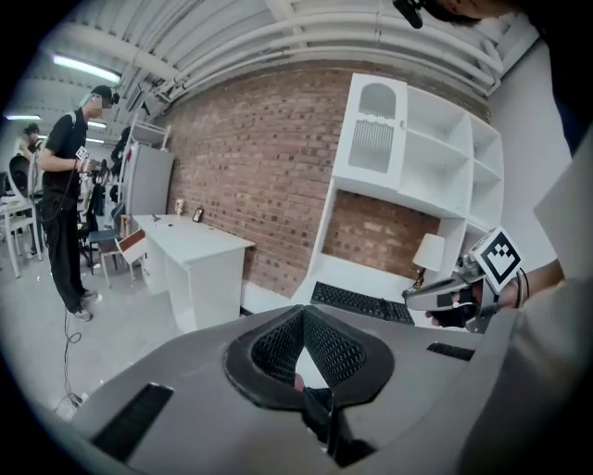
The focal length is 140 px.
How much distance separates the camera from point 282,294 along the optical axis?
113.3 cm

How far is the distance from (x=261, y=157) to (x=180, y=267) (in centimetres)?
99.1

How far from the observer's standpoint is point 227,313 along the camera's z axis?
3.278ft

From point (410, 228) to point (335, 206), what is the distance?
528mm

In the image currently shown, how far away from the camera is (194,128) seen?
127.9cm

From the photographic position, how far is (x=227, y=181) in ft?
3.849

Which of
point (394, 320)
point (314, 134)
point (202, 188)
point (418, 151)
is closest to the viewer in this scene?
point (394, 320)

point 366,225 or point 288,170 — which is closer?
point 366,225

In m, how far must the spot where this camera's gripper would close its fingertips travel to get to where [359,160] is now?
0.647

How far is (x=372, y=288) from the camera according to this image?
737mm

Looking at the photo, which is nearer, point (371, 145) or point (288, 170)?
point (371, 145)

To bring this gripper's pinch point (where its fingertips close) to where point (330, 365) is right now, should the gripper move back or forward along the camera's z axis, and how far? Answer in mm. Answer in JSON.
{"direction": "back", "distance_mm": 41}

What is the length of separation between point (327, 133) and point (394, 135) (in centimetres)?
52.8

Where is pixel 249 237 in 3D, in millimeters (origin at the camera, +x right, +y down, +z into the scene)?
(-427, 13, 1160)

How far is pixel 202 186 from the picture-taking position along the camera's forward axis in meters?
1.289

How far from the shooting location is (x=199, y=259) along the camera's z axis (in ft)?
2.173

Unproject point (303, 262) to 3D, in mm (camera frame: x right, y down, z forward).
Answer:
(29, 193, 1040)

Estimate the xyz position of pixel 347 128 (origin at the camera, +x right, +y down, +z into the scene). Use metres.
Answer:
(0.226, -0.507, 0.544)

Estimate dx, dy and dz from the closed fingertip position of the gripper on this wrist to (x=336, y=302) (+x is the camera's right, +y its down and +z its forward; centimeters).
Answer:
(13.2, 19.8, 38.2)

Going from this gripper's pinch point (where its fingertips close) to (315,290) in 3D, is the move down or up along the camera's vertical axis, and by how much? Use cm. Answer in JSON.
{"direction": "down", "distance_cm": 16.8}

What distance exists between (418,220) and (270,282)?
121.4 cm

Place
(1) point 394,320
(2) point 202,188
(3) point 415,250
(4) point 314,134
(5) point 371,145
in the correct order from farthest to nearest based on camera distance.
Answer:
(2) point 202,188 > (4) point 314,134 > (3) point 415,250 > (5) point 371,145 > (1) point 394,320

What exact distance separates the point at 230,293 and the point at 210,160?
1.328 meters

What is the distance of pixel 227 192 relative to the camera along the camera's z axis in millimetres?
1185

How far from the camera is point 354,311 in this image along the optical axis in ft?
1.502

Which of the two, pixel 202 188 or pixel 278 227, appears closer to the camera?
pixel 278 227

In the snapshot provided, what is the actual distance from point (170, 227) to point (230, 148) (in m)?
0.897
